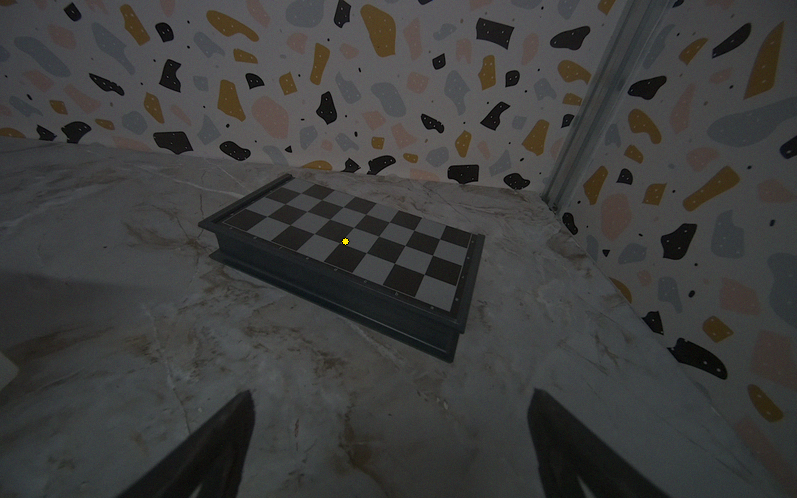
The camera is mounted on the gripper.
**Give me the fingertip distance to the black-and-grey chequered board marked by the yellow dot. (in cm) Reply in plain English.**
I'd put it at 18.3 cm.

